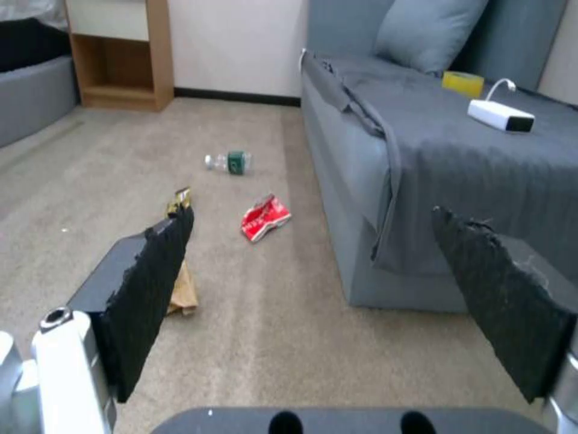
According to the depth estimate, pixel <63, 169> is 104.2 cm from the camera.
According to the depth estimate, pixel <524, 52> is 100.8 cm from the camera.
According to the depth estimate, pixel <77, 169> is 105.2 cm from the camera.
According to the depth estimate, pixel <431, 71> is 112.2 cm from the camera.
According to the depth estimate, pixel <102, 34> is 146.6 cm from the camera.
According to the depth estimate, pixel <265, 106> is 191.1 cm from the camera.
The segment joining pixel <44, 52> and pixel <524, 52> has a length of 201.1 cm.
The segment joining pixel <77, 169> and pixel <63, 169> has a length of 4.4 cm.
